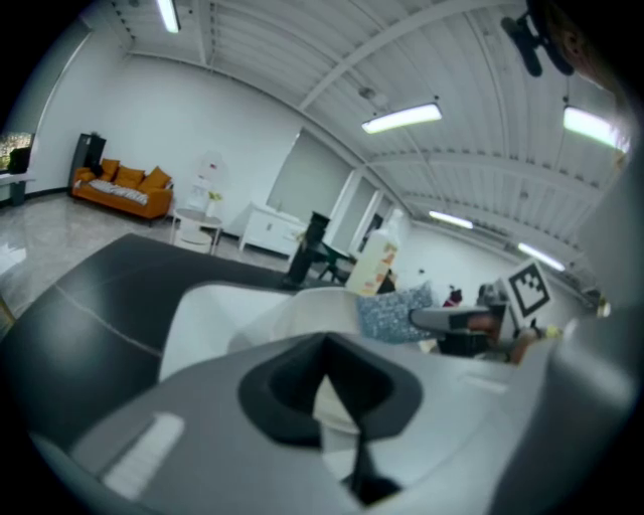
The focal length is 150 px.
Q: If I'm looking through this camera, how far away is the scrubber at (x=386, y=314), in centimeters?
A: 21
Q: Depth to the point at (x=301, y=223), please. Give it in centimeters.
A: 268
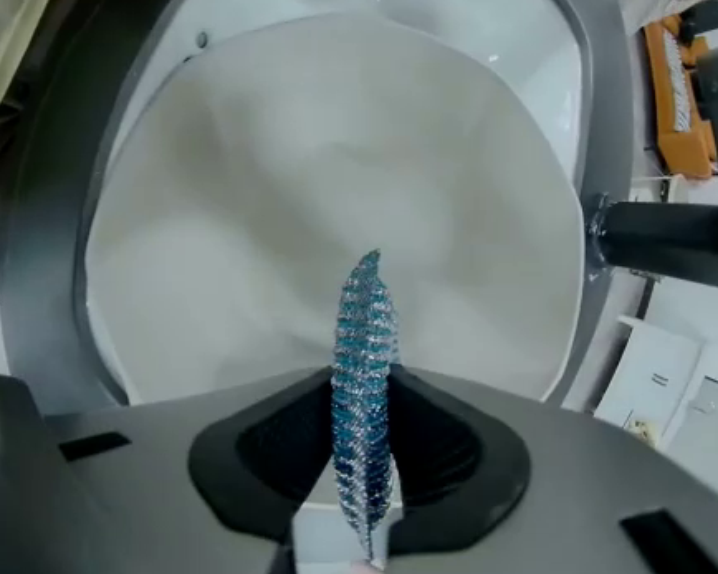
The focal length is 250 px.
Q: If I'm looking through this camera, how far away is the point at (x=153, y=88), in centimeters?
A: 9
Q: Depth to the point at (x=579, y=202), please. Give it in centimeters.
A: 15
